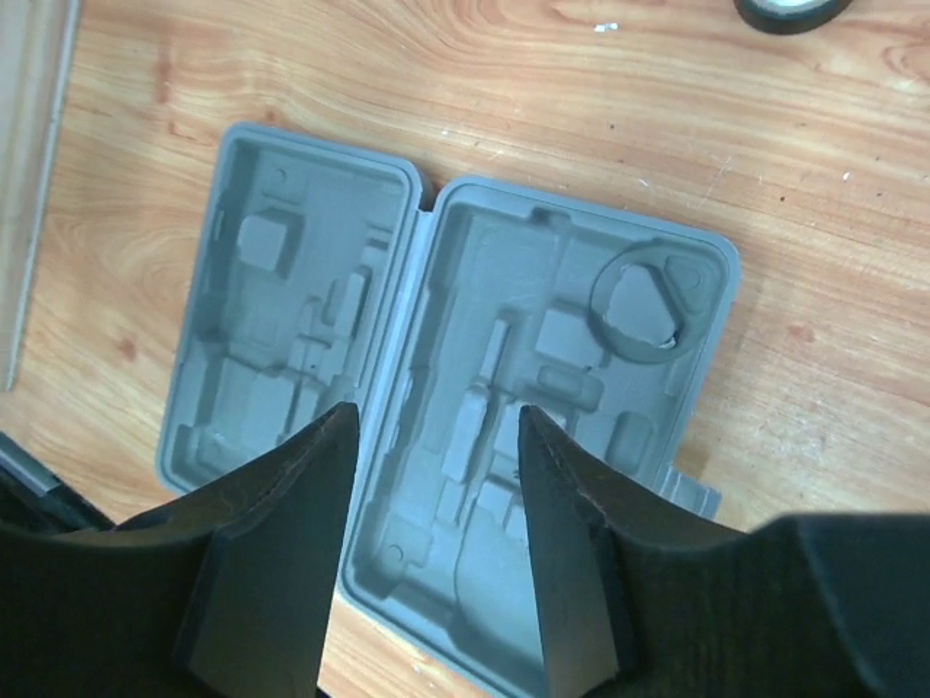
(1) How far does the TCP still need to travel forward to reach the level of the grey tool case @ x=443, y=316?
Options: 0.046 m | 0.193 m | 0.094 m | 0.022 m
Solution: 0.094 m
